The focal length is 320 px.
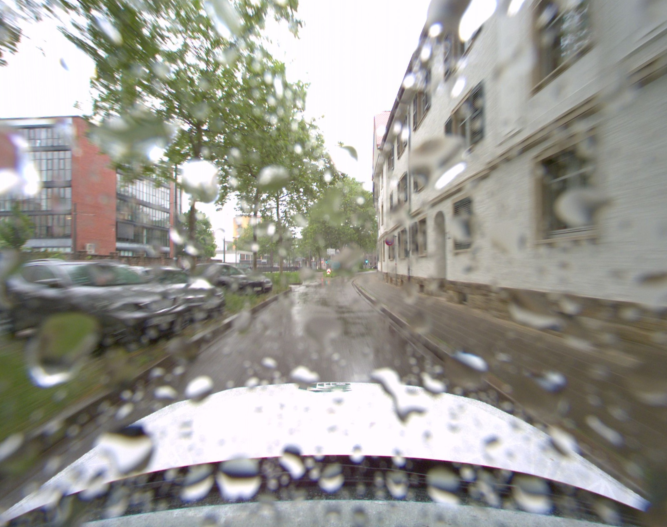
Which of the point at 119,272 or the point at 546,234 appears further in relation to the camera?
the point at 546,234

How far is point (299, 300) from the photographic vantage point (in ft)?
42.4

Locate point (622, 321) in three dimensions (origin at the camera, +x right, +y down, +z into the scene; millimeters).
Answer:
(3980, 799, 4557)

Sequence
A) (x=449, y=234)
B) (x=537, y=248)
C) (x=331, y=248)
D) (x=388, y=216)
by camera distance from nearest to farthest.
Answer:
(x=537, y=248) → (x=449, y=234) → (x=388, y=216) → (x=331, y=248)

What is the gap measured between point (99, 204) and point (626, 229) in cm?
4587

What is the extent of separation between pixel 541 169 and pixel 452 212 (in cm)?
437

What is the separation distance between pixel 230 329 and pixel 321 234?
4910 cm

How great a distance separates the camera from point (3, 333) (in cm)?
435

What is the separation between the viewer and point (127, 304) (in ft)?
16.6

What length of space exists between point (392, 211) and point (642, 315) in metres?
17.8

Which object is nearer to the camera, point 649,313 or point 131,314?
point 649,313

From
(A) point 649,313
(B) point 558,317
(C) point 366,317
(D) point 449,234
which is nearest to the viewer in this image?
(A) point 649,313

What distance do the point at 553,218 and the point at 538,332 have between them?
2166 millimetres

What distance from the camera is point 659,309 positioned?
13.4ft

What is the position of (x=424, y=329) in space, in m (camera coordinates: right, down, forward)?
(1.79, 1.29, 6.41)

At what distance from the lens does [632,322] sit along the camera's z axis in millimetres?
4414

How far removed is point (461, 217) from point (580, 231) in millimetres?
4528

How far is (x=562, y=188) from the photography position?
650 cm

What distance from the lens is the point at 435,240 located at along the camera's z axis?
12.7 m

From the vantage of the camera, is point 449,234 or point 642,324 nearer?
point 642,324

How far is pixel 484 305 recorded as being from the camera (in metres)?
8.61

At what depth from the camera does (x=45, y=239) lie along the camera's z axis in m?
33.6

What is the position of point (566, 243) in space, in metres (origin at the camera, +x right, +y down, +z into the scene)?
(4.02, -0.34, 5.66)
